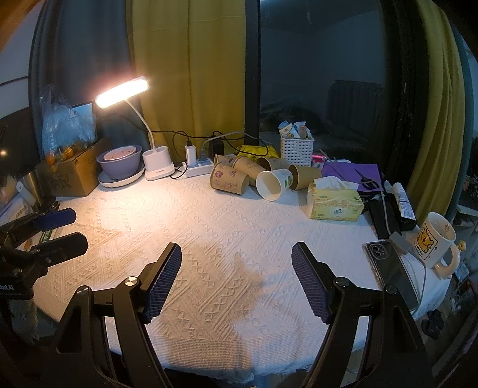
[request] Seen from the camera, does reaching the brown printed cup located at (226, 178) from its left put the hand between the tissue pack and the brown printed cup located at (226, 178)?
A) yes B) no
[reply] B)
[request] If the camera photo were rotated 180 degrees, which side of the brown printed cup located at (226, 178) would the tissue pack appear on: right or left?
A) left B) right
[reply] A)
